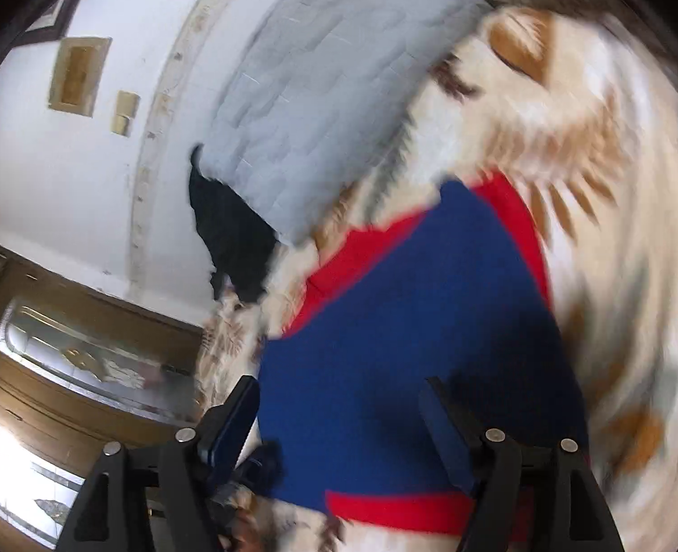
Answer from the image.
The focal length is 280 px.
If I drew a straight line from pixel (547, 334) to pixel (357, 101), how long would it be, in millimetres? 367 millimetres.
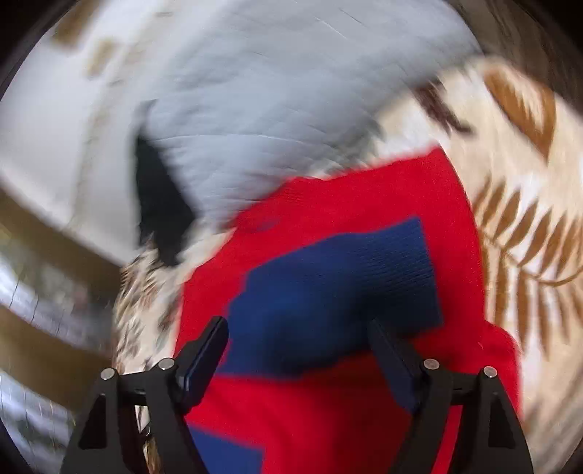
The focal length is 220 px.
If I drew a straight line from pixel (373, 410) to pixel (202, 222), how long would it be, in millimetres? 511 millimetres.
